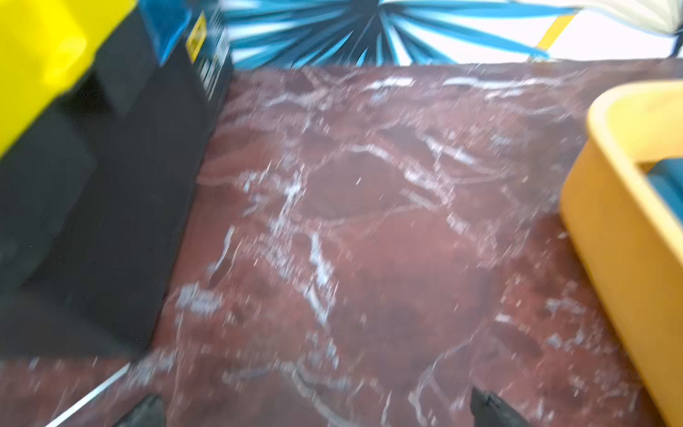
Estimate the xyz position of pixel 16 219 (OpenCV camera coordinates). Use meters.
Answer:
(-0.102, 0.002, 0.090)

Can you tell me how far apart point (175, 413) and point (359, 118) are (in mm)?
271

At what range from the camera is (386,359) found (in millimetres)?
177

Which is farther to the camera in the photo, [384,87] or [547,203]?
[384,87]

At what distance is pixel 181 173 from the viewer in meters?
0.226

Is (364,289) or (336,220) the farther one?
(336,220)

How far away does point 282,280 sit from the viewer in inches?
8.19

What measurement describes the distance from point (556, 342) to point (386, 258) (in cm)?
10.3

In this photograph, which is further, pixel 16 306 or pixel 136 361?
pixel 136 361

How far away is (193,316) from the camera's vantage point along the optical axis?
19.2 cm

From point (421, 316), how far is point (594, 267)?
0.101 metres

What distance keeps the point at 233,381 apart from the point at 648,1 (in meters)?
0.532

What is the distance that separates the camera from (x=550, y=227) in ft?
0.760

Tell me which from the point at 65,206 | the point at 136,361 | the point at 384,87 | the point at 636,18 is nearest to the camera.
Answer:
the point at 65,206

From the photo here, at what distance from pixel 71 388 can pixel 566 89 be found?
1.550ft

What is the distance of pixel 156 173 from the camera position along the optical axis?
189 millimetres

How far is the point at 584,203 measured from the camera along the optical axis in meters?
0.197

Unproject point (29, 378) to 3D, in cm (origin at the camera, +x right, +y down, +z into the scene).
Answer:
(-18.4, 9.1, 16.7)

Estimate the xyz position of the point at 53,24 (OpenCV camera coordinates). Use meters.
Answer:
(-0.104, -0.064, 0.108)

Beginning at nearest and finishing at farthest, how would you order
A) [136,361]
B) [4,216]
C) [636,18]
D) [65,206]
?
1. [4,216]
2. [65,206]
3. [136,361]
4. [636,18]

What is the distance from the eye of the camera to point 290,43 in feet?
1.304

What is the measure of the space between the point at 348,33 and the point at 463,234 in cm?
28.2

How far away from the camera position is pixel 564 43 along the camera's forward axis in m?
0.400
